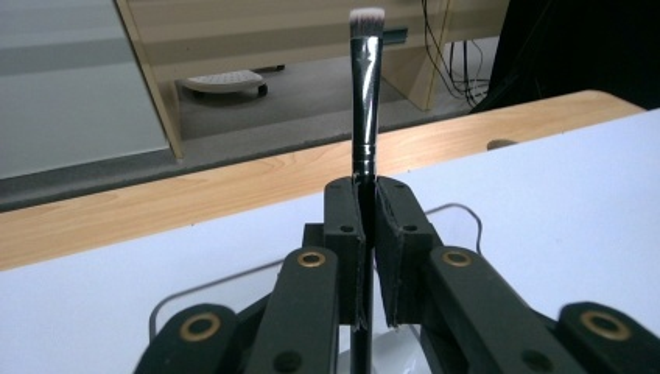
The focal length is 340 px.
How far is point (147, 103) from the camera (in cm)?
117.6
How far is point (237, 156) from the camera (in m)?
1.389
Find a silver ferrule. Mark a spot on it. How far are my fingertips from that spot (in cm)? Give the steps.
Where the fingertips would meet: pixel (359, 209), depth ≈ 11.4 cm
Silver ferrule: pixel (365, 45), depth ≈ 9.6 cm
Forward = object depth - fingertip depth = 9.6 - 11.4 = -1.8 cm
Right of the fingertips ≈ 0.0 cm
Down from the fingertips ≈ -4.7 cm
Total distance = √(forward² + right² + down²) = √((-1.8)² + 0.0² + (-4.7)²) = 5.0 cm
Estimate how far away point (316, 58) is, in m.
1.330
